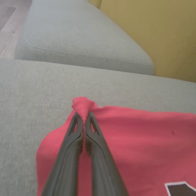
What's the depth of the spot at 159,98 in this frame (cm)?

Approx. 29.3 centimeters.

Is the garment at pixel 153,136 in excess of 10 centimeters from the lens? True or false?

True.

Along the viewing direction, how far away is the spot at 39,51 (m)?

Approx. 0.405 meters.

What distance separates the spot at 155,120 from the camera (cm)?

Approx. 16.2 centimeters.

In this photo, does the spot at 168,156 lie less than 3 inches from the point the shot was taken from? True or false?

False.

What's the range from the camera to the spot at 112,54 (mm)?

Approx. 510 millimeters.

